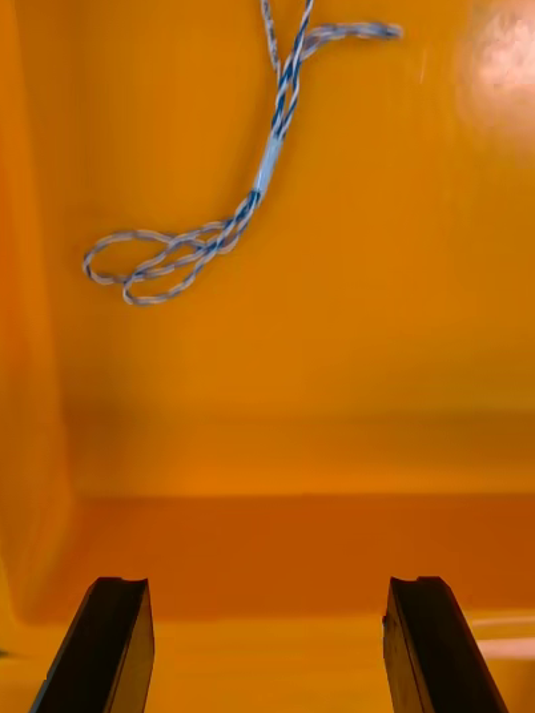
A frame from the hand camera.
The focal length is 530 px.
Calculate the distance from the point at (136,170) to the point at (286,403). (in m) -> 0.116 m
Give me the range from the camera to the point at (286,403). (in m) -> 0.238 m
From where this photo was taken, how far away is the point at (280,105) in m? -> 0.179 m
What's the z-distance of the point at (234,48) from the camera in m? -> 0.176 m
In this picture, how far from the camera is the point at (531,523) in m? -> 0.253 m
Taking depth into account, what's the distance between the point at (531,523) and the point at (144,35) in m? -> 0.266 m
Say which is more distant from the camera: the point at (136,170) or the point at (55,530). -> the point at (55,530)
